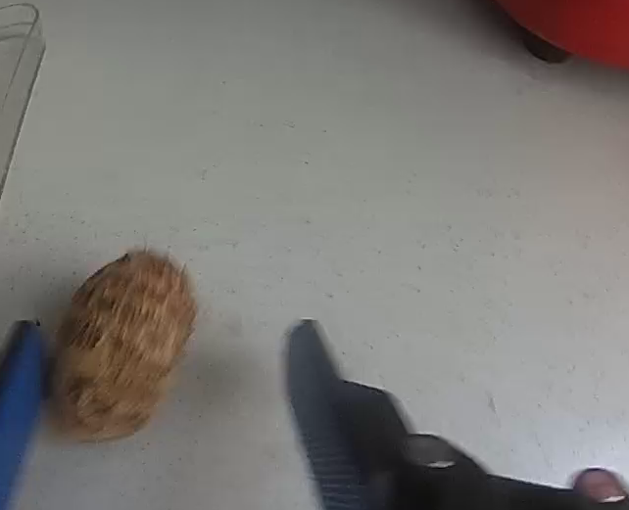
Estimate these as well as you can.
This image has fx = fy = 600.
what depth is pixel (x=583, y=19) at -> 17.7 centimetres.
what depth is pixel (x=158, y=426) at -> 12.8 centimetres.
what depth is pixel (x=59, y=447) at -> 12.2 centimetres.
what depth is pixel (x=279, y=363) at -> 14.0 centimetres.
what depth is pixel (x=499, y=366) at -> 14.7 centimetres.
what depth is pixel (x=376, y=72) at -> 19.1 centimetres.
